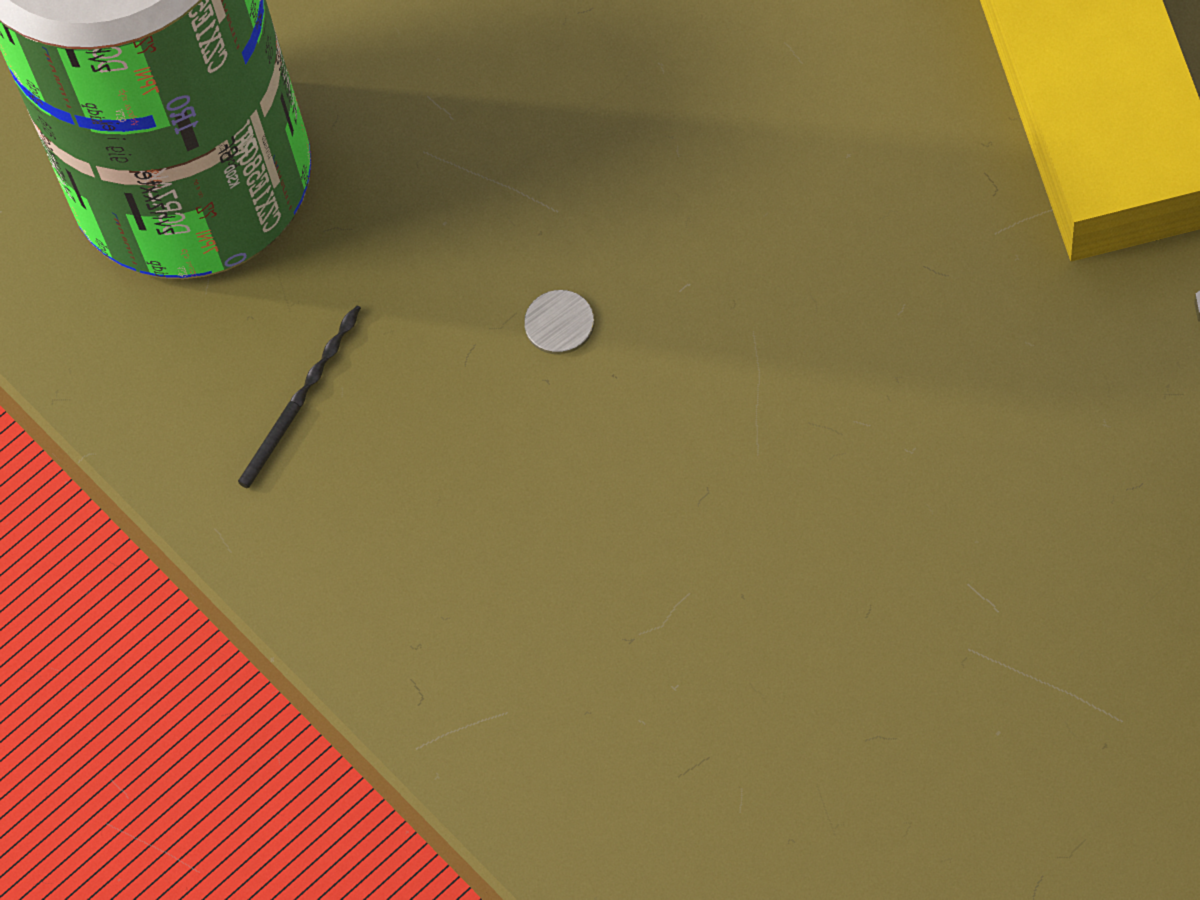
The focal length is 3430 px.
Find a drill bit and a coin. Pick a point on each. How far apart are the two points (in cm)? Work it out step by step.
Drill bit: at (295, 403), depth ~ 88.8 cm
Coin: at (559, 322), depth ~ 89.4 cm
Gap across the image ~ 7.2 cm
Depth gap = 89.4 - 88.8 = 0.6 cm
Total distance = sqrt(gap across the image**2 + depth gap**2) = sqrt(7.2**2 + 0.6**2) = 7.2 cm
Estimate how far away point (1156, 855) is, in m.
0.82
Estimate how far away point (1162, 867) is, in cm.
81.9
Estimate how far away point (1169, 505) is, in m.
0.86
